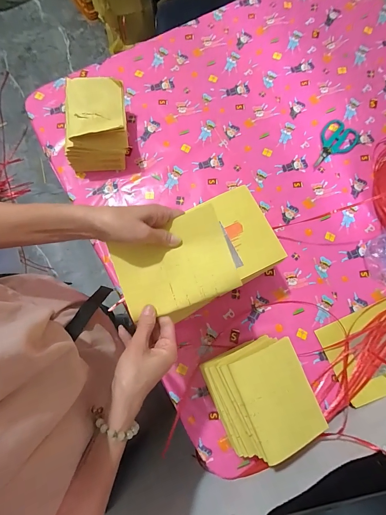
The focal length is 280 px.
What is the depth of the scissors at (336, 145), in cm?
68.4
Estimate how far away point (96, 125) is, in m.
0.57
